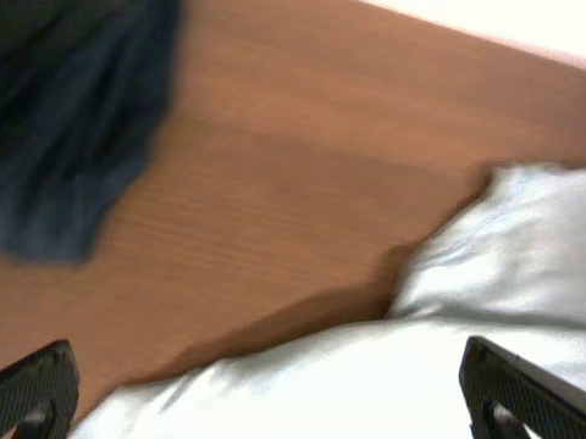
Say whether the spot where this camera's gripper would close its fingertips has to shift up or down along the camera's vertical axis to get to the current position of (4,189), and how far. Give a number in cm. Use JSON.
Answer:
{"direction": "up", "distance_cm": 5.0}

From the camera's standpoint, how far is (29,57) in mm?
201

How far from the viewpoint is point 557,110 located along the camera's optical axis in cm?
37.5

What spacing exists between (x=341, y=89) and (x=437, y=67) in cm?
9.8

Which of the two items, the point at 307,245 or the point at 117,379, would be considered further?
the point at 307,245

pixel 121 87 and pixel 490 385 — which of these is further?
pixel 121 87

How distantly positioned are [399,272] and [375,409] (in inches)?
3.64

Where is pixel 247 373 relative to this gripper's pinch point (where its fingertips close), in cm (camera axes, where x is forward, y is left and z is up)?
(14.5, 2.2, -6.0)

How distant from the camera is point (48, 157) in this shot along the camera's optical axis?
0.21m

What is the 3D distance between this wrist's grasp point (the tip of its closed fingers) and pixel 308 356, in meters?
0.17

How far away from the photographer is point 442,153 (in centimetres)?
32.6

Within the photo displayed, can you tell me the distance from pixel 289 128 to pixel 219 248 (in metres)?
0.10

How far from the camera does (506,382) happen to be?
0.263 feet

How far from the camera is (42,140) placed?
0.21m

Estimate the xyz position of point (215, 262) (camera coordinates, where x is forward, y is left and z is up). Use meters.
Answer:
(0.254, 0.050, -0.028)

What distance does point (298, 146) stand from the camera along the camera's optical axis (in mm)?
293

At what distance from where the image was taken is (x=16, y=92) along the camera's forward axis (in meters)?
0.20

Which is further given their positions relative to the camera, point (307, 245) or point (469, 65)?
point (469, 65)

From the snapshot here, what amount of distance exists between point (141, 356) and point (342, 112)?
0.22 meters

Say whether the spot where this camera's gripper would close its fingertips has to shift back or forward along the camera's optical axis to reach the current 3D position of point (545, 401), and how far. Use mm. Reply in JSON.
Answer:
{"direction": "back", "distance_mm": 25}

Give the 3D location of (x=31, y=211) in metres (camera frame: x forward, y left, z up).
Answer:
(0.206, 0.142, 0.004)

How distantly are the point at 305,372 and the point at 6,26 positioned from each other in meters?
0.25

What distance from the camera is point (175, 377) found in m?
0.23

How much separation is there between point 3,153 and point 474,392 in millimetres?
235

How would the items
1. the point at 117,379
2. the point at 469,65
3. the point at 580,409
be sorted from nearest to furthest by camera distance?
the point at 580,409
the point at 117,379
the point at 469,65

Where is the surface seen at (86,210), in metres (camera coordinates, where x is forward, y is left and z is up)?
(0.218, 0.117, 0.005)

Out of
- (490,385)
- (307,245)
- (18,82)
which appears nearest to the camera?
(490,385)
